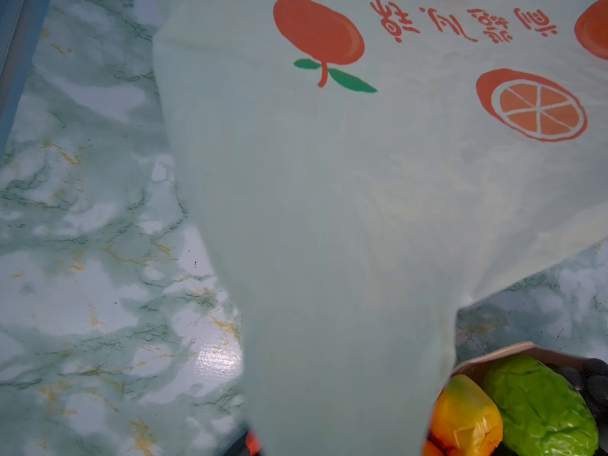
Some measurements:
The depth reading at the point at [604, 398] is 7.0 in.
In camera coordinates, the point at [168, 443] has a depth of 9.5 in.
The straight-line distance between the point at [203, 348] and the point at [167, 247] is 3.5 in.
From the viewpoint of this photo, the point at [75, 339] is 9.1 in away.
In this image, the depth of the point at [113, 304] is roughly 9.1 in.
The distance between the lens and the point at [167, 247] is 9.2 in.
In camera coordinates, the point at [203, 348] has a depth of 9.4 in.
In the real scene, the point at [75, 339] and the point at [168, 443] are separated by 4.3 in, point to point.
